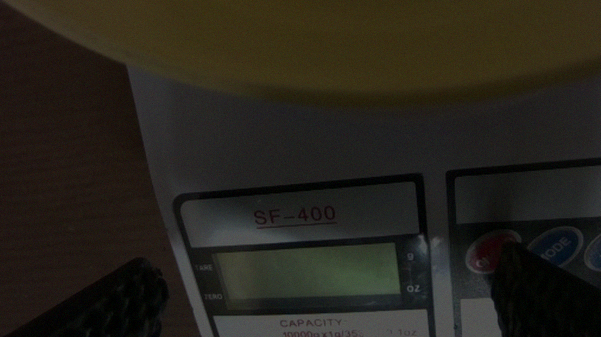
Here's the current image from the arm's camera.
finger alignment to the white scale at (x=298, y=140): 0.6 cm to the left; 3.0 cm up
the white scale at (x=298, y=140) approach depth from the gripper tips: 1.6 cm
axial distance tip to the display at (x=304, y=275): 1.1 cm
